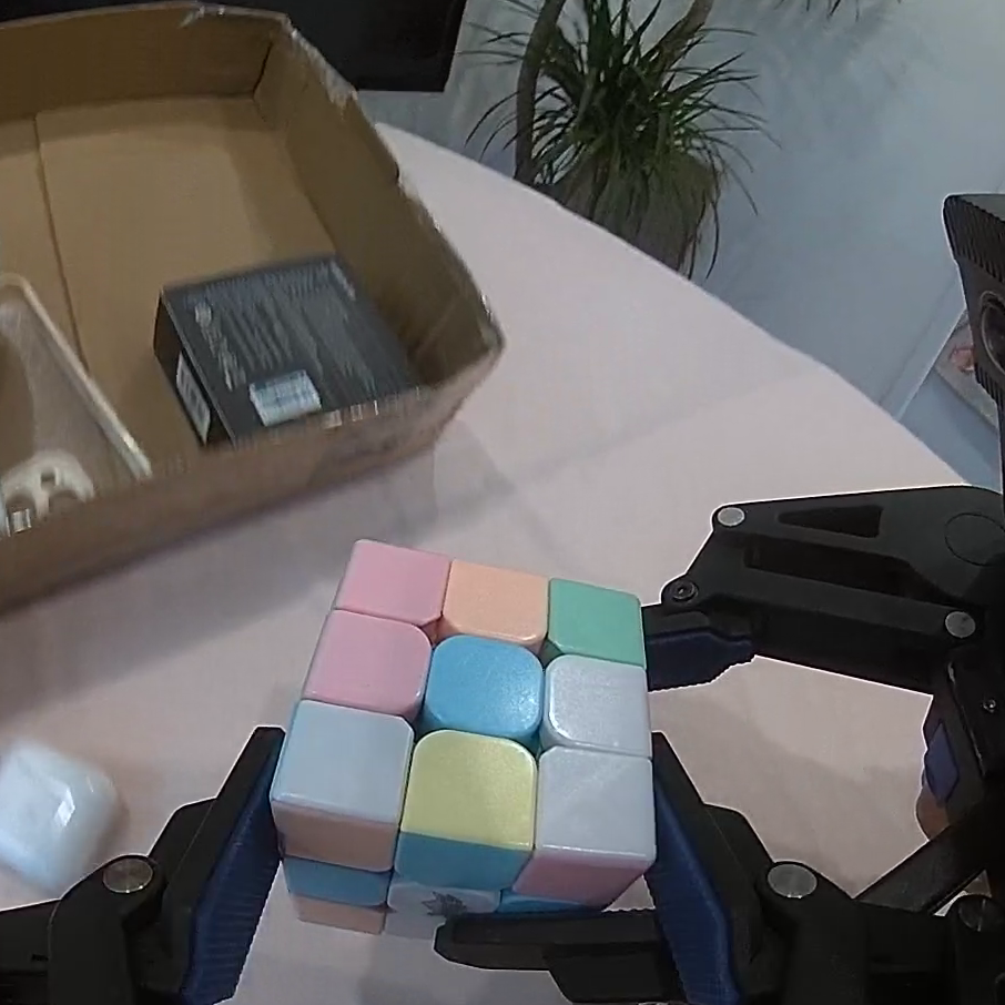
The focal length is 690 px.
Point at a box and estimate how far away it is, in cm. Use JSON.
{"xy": [136, 153], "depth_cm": 36.2}
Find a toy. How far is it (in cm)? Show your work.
Pixel: (469, 734)
Opposite edges: (292, 722), (652, 793)
Size in the image = √((652 − 292)² + (793 − 722)²) = 367 px
Actual size ≈ 5.7 cm
Depth = focal length × actual size / size in the image = 690 × 5.7 / 367 = 10.7 cm
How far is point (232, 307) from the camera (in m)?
0.295
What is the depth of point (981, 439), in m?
1.507
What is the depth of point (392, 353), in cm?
32.3
